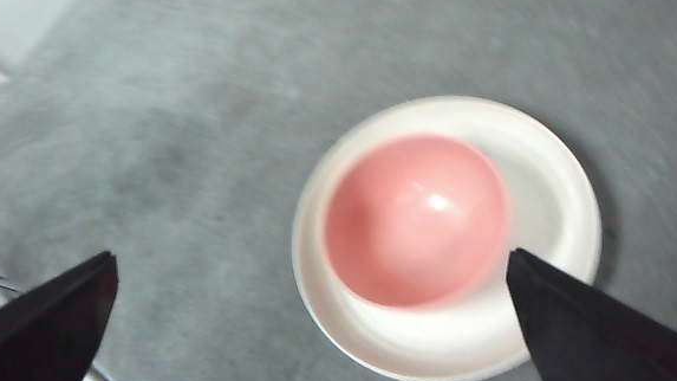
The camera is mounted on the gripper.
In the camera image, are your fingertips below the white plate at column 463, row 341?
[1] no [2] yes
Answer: [1] no
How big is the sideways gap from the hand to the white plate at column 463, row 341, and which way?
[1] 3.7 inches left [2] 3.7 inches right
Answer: [2] 3.7 inches right
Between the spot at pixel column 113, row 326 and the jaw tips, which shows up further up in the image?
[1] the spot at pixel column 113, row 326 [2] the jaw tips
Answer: [2] the jaw tips
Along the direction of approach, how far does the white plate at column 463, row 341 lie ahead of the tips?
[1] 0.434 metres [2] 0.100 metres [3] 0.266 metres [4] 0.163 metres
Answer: [4] 0.163 metres
